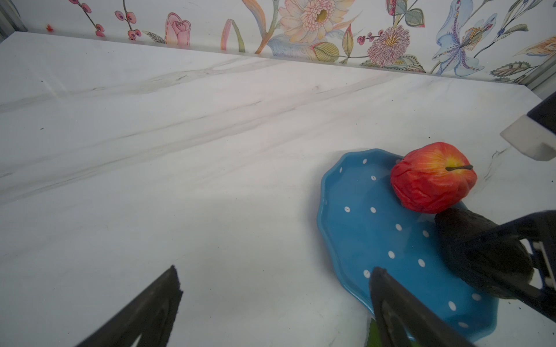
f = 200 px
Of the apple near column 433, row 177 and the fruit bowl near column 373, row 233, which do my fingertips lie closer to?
the fruit bowl
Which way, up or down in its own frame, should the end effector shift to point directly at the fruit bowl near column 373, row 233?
down
